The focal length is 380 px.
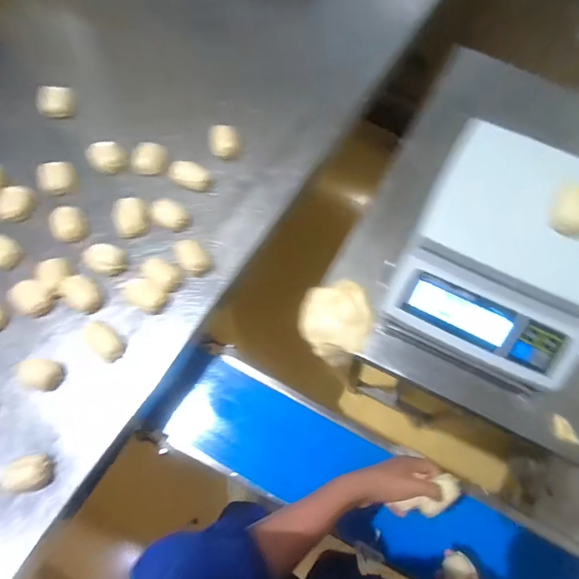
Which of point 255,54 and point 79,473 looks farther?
point 255,54

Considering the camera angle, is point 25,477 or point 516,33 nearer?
point 25,477

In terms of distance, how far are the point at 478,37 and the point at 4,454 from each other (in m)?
1.629

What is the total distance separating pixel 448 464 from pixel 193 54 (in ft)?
4.451

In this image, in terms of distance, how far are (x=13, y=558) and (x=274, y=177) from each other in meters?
0.696

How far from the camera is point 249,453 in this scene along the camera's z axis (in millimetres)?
660

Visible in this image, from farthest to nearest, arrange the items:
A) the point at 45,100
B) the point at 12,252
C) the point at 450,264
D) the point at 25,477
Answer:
the point at 45,100 > the point at 12,252 > the point at 25,477 > the point at 450,264

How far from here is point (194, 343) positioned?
0.659 m

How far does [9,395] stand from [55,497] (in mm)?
170

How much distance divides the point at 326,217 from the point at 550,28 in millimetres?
941

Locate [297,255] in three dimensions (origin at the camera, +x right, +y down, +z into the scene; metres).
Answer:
(0.031, -0.073, 0.957)

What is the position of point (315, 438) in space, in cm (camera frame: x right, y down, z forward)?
(5.0, 26.7, 65.1)

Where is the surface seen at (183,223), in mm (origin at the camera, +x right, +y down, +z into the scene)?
(-168, -103, 693)

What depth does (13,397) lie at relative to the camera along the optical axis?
2.036 ft

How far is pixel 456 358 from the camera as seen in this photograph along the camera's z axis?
18.38 inches

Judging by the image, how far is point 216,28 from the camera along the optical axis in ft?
2.784

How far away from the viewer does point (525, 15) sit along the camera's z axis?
3.842 feet

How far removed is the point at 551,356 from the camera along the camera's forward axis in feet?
1.366

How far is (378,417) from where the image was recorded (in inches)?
52.39

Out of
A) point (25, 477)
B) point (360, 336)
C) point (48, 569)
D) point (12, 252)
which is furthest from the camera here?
point (48, 569)

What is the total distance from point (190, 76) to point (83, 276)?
18.13 inches

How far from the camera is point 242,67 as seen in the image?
2.834ft

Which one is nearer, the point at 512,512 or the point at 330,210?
the point at 512,512
